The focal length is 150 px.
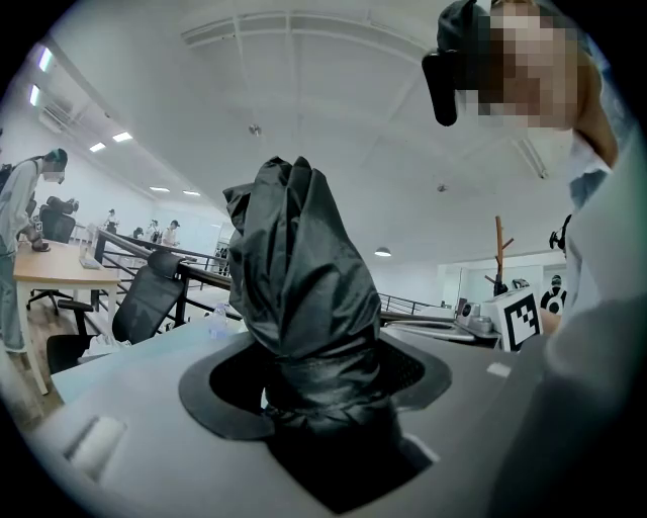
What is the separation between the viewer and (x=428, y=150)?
2020 mm

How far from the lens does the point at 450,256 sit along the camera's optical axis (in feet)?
10.385

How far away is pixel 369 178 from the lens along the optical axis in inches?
129.45

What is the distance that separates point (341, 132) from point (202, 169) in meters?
2.612

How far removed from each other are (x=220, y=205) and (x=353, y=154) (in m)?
3.205

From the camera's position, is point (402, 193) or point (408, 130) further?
point (402, 193)

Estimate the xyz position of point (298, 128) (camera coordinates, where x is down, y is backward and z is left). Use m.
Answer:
(-2.349, -2.352, 0.371)

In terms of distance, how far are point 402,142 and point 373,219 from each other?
119.64 inches

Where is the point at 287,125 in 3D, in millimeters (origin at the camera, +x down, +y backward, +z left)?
(-2397, -2302, 575)

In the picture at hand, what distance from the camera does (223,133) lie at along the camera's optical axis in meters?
2.189

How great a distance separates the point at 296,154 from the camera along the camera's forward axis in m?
3.055

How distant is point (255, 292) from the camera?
3.78 inches

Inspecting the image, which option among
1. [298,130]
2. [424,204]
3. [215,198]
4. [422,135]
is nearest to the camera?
[422,135]

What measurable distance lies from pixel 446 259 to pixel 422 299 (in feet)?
5.316

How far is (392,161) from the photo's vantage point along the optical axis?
2.586 m

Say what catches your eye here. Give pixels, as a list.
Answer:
- umbrella (298, 274)

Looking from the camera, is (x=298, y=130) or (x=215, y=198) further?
(x=215, y=198)

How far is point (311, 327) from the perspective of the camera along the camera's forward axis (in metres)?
0.088
